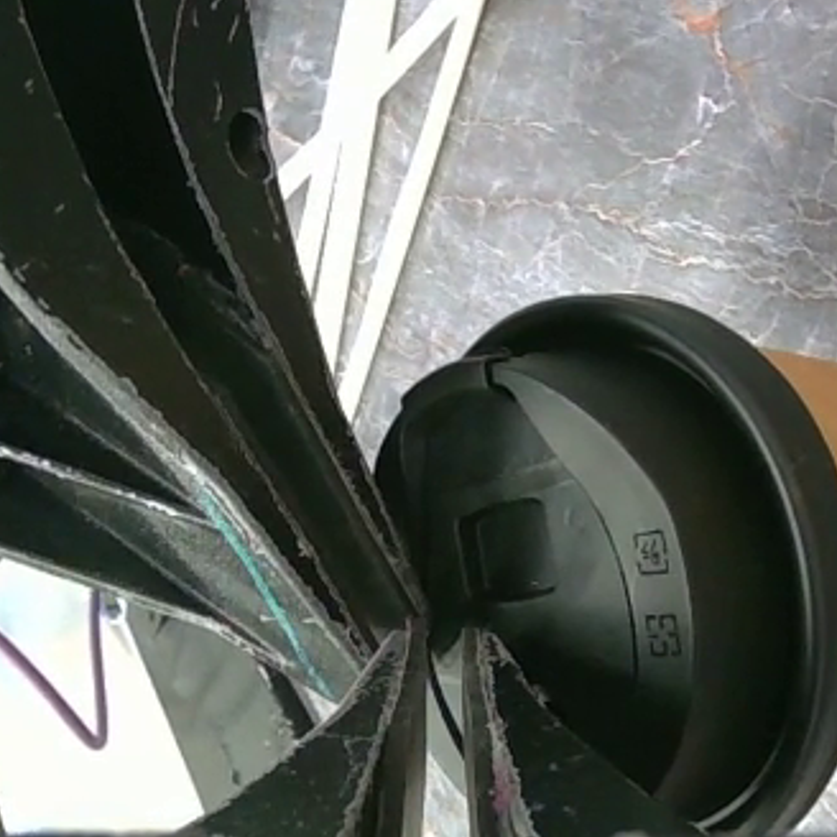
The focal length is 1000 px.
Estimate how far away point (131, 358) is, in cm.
12.6
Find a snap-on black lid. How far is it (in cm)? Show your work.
Location: (618, 496)
Edge pixels: (546, 696), (766, 361)
Apparent span = √((766 − 546)² + (696 − 361)²) = 401 px
True span ≈ 5.2 cm
Distance = focal length × true span / apparent span = 1000 × 5.2 / 401 = 13.0 cm
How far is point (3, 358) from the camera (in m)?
0.15
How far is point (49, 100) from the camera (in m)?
0.12
